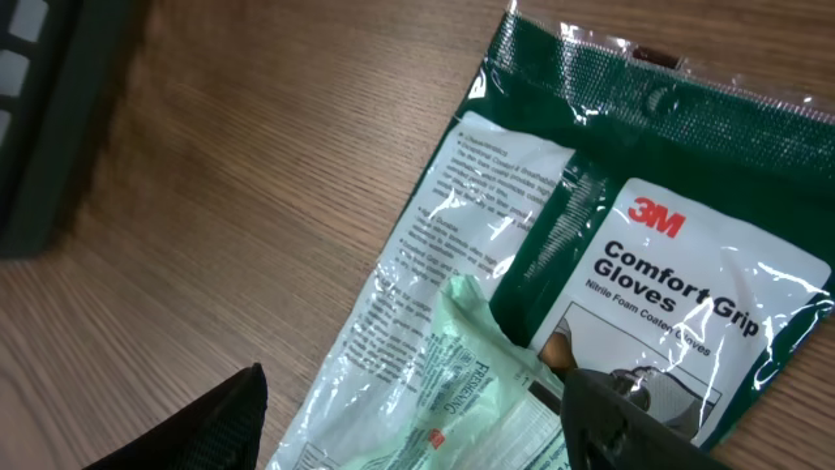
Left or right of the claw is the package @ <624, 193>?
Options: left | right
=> right
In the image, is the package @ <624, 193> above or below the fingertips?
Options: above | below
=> above
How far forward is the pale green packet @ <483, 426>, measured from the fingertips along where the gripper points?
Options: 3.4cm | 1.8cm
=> 1.8cm
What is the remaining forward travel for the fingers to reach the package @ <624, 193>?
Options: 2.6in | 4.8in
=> 2.6in
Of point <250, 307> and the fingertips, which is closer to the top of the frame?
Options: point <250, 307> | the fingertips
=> point <250, 307>
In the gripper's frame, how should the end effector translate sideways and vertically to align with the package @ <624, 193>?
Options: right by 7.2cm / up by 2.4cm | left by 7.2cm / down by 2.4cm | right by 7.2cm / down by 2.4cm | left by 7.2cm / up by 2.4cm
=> right by 7.2cm / up by 2.4cm
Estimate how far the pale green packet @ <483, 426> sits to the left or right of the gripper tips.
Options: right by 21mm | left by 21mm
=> right by 21mm
